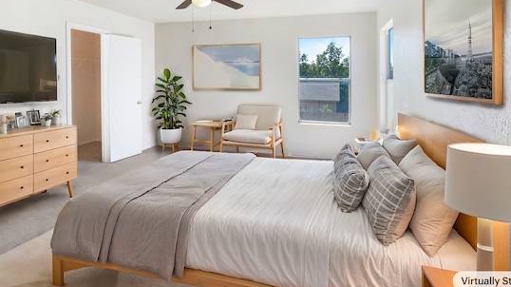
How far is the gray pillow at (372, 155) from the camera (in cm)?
250.7
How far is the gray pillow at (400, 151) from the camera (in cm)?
246.9
